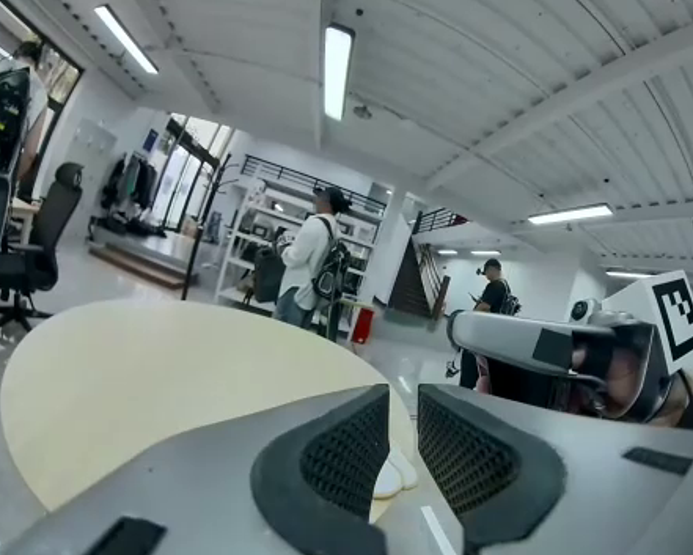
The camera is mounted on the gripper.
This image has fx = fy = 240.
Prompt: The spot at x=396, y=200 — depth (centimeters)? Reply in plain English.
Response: The z-distance from the camera to the spot at x=396, y=200 is 376.7 centimeters.

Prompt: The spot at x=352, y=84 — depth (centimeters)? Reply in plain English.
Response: The z-distance from the camera to the spot at x=352, y=84 is 214.4 centimeters.

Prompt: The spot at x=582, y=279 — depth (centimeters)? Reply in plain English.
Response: The z-distance from the camera to the spot at x=582, y=279 is 304.8 centimeters.

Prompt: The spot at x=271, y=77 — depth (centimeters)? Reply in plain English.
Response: The z-distance from the camera to the spot at x=271, y=77 is 238.8 centimeters.

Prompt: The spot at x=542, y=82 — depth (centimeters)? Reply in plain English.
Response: The z-distance from the camera to the spot at x=542, y=82 is 110.2 centimeters.

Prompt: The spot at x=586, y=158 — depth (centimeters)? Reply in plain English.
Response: The z-distance from the camera to the spot at x=586, y=158 is 148.1 centimeters.

